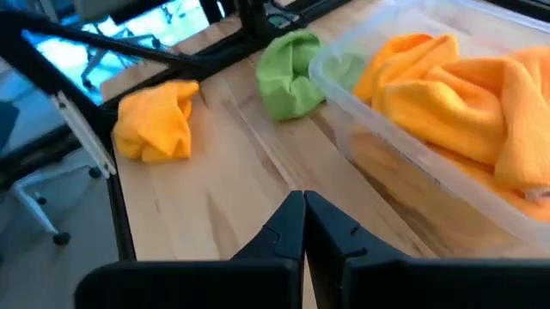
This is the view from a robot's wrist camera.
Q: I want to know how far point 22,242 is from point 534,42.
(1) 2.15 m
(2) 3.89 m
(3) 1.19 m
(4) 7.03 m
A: 1
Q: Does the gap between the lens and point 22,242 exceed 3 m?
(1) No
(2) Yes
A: 1
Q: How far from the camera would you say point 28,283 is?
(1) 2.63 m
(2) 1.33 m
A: 2
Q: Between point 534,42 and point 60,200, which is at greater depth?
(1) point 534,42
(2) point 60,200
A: 2
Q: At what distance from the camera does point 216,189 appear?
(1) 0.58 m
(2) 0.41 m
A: 2
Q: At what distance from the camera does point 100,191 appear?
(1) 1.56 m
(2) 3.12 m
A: 1
